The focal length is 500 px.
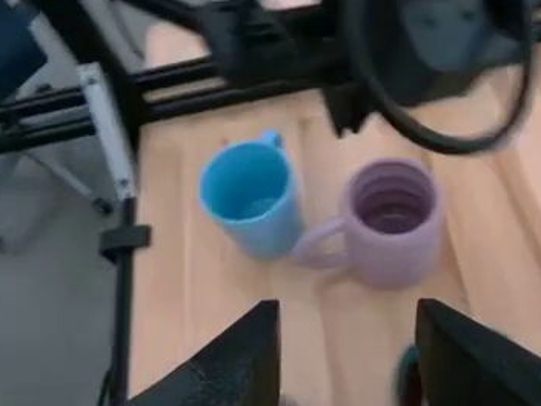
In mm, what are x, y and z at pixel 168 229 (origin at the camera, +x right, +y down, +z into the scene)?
(-112, 31, 565)

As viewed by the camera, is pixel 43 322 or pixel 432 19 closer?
pixel 432 19

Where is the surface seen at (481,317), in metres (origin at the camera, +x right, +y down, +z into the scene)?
(0.194, 0.105, 0.438)

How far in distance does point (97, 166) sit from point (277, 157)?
4.711 ft

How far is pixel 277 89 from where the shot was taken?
624 millimetres

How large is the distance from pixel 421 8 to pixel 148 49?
0.554 metres

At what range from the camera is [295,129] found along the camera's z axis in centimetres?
59.7

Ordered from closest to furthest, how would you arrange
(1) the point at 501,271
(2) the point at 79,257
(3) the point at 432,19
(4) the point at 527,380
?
(4) the point at 527,380 → (3) the point at 432,19 → (1) the point at 501,271 → (2) the point at 79,257

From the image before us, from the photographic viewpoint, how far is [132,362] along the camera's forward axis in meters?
0.494

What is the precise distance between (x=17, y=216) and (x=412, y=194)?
1623 mm

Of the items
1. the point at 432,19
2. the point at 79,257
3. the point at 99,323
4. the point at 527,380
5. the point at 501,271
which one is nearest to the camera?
the point at 527,380

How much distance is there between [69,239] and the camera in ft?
5.369

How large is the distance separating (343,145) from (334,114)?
0.791ft

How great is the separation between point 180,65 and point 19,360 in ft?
3.858

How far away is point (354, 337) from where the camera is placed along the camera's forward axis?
0.456m

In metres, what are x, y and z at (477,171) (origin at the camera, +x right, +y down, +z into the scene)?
(0.219, -0.033, 0.514)

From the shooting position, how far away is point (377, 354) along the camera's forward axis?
0.443m

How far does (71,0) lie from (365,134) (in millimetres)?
328

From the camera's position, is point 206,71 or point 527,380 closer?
point 527,380

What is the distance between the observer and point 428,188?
0.410 meters

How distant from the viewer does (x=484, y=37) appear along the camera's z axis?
0.748 ft

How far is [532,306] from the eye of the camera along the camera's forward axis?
432mm

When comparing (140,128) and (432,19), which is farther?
(140,128)
